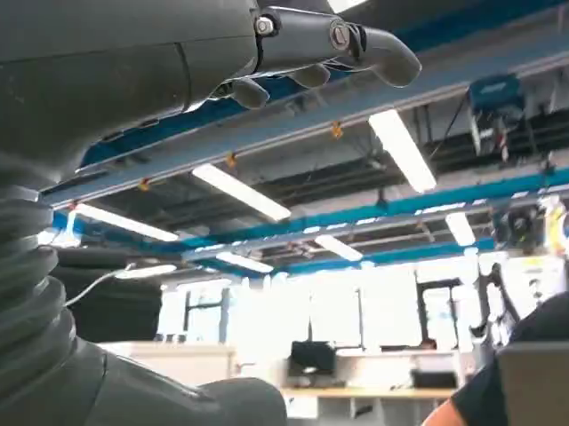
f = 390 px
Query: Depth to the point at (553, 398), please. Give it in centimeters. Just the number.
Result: 21
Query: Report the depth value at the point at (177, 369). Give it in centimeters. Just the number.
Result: 53
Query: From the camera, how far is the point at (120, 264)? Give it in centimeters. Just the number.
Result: 69
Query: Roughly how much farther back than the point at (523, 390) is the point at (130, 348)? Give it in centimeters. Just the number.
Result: 26
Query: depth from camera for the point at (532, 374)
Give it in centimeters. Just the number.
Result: 21
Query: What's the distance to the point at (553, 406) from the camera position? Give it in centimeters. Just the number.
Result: 21
